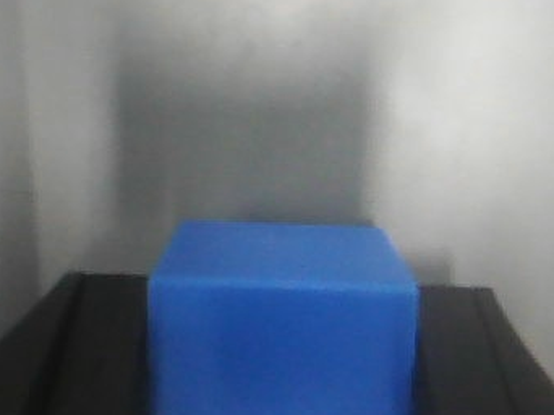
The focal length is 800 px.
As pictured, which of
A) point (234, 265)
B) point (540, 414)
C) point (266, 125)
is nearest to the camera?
point (540, 414)

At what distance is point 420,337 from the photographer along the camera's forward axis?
0.10 metres

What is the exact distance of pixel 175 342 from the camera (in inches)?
3.94

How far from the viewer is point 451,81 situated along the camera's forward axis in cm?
13.5

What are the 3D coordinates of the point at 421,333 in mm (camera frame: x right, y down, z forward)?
(18, 16, 101)

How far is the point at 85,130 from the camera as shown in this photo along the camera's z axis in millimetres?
134

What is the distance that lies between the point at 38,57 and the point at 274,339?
65mm

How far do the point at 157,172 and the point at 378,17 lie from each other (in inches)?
1.79

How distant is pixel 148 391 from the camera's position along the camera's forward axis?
0.328ft

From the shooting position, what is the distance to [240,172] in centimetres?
13.6

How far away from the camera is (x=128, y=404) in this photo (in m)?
0.09

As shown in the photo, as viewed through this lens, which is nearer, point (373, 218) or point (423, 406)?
point (423, 406)

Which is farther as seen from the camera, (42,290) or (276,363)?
(42,290)

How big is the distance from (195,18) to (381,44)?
3.2 cm

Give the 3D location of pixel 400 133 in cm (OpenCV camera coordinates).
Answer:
(2.1, -1.3, 13.6)

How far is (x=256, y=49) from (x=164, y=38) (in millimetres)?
16

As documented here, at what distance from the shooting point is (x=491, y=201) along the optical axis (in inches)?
5.52

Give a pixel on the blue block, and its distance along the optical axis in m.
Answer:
[279, 373], 0.100 m
